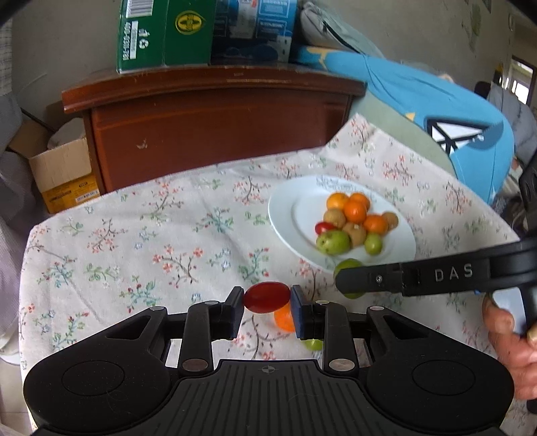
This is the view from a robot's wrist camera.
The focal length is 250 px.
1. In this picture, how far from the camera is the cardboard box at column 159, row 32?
195 millimetres
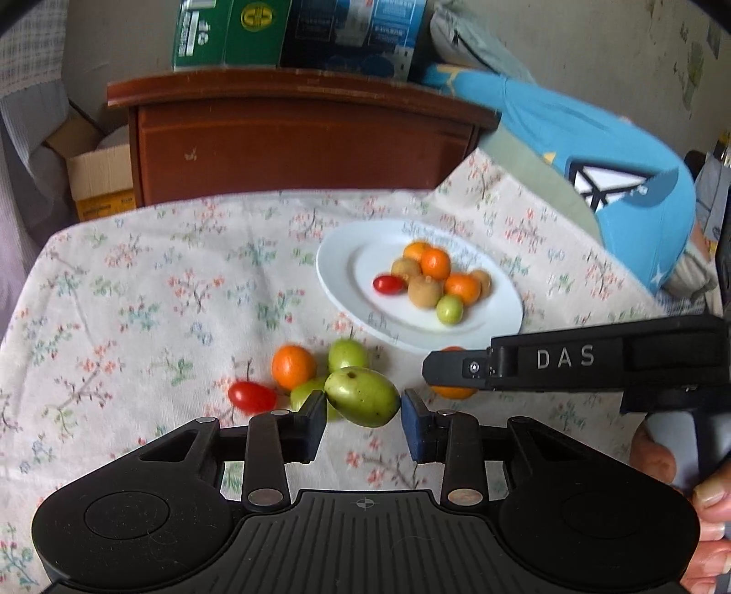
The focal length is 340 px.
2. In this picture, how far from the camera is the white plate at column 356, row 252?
340 millimetres
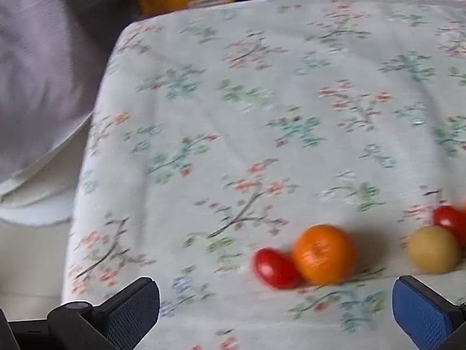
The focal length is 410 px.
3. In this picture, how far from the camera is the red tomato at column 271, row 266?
215 millimetres
